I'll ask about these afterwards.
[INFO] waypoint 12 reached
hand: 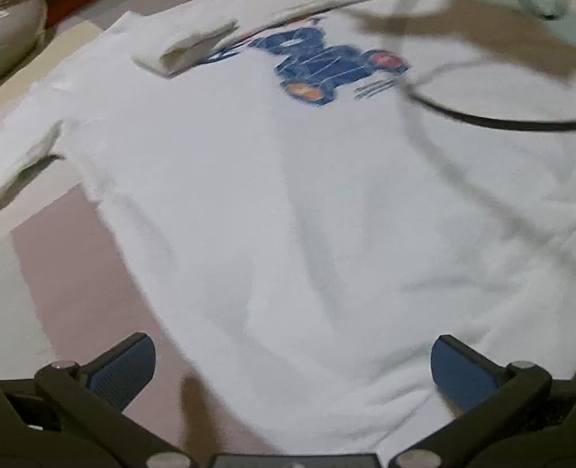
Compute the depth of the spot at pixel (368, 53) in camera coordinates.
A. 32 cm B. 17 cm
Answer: A
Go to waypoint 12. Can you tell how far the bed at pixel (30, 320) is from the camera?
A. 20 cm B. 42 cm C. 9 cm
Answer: A
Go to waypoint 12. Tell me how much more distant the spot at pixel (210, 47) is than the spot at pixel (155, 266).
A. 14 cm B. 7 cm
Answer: A
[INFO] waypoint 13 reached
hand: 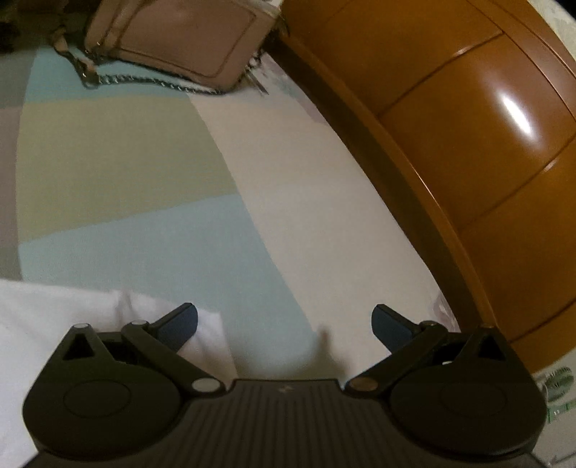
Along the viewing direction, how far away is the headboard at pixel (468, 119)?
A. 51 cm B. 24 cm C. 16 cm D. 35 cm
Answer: D
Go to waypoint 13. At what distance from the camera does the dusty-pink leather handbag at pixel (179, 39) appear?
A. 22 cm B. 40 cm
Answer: A
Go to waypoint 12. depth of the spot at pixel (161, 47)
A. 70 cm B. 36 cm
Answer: B
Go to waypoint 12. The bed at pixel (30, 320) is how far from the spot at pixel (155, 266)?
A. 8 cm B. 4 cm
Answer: A
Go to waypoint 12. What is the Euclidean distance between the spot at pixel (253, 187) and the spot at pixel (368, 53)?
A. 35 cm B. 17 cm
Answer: B
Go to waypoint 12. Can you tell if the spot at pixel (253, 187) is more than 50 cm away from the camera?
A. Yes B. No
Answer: B
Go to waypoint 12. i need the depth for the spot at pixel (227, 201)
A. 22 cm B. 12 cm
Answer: A
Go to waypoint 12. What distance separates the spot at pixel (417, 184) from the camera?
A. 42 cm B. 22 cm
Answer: B
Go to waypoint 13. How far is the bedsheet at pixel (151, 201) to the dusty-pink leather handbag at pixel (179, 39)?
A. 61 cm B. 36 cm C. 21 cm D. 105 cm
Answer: C
